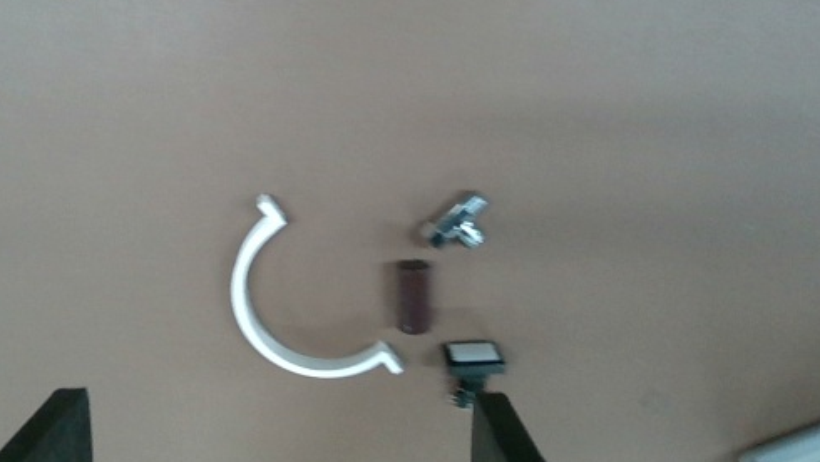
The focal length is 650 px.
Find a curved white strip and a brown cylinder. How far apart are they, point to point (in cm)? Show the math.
Curved white strip: pixel (377, 355), depth ~ 58.4 cm
Brown cylinder: pixel (414, 272), depth ~ 56.6 cm
Gap in the image plane ~ 8.4 cm
Depth gap = 58.4 - 56.6 = 1.8 cm
Straight-line distance = sqrt(gap in the image plane**2 + depth gap**2) = sqrt(8.4**2 + 1.8**2) = 8.6 cm
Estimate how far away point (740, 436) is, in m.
0.62
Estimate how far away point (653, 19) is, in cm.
54.7
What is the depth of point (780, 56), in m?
0.55
